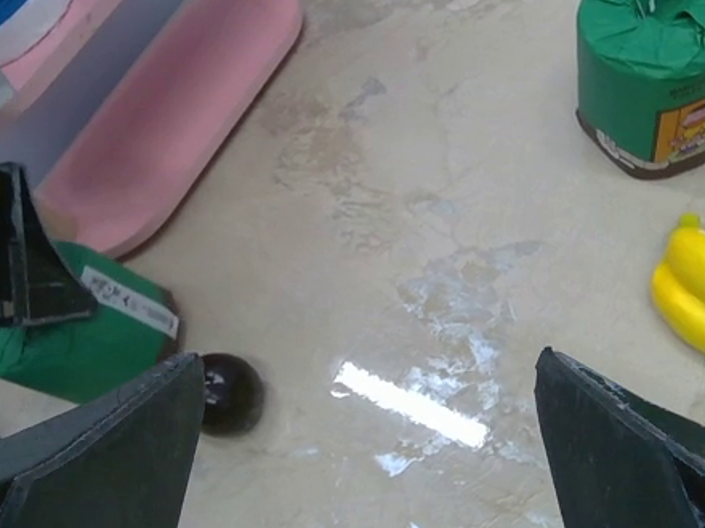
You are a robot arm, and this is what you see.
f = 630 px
Give me the range from the camera to the surface at (66,95). Report lengths in millimeters. Answer: 779 mm.
Q: distance between the surface at (228,66) and the surface at (644,186) in millimeters? Answer: 439 mm.
Depth reading at the surface at (228,66) in millimeters? Answer: 683 mm.
How much distance separates the camera from the surface at (502,264) in millimeters? Answer: 481 mm.
I'd like to know the distance between the surface at (104,136) and the surface at (598,192). Report lengths in millimeters. Answer: 516 mm.
which of the surface at (104,136) and the surface at (644,186) does the camera see from farther away Answer: The surface at (104,136).
How far off is the surface at (598,192) from whoever took this picture in millimeters? Answer: 483 mm.
